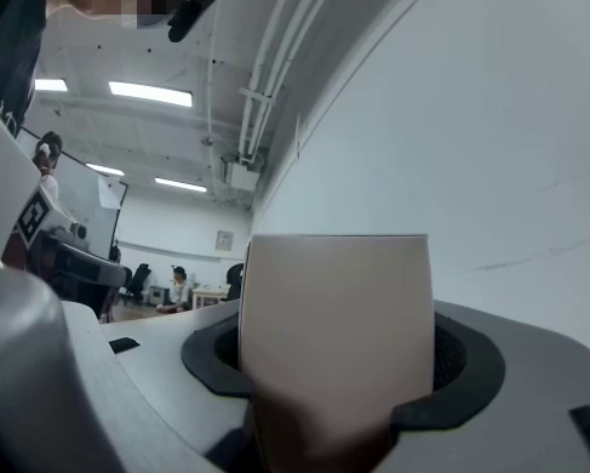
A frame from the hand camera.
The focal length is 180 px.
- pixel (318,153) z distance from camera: 115 cm
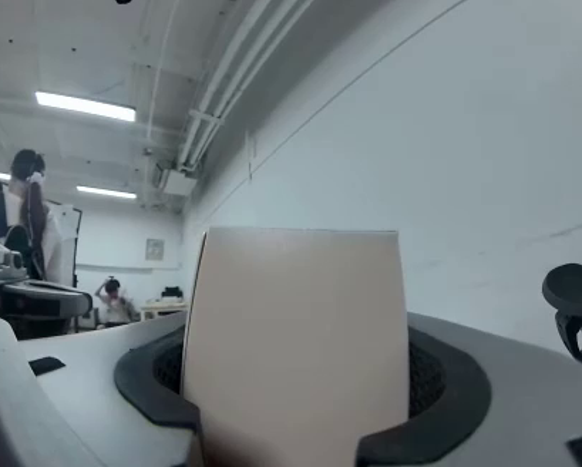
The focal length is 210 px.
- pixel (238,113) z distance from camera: 260 cm
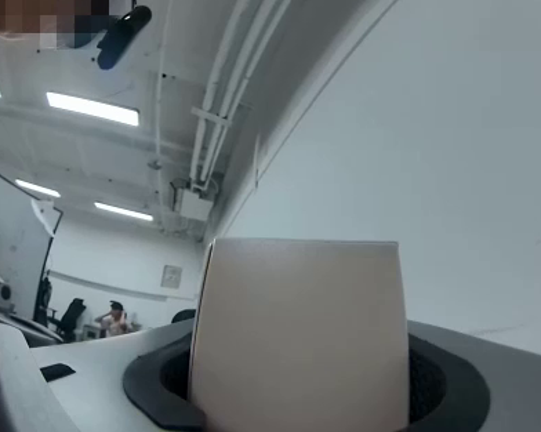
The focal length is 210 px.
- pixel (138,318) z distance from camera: 443 cm
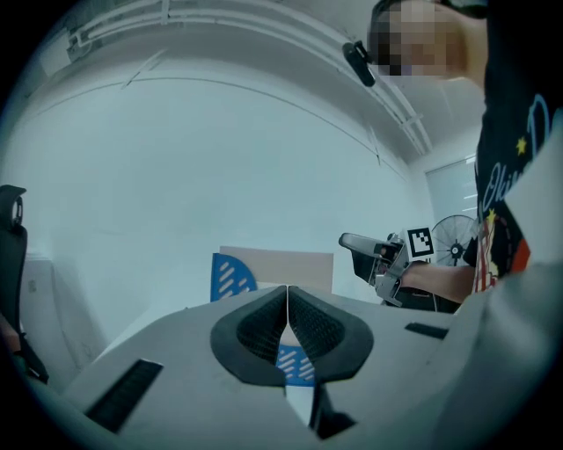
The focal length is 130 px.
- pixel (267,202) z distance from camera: 67 cm
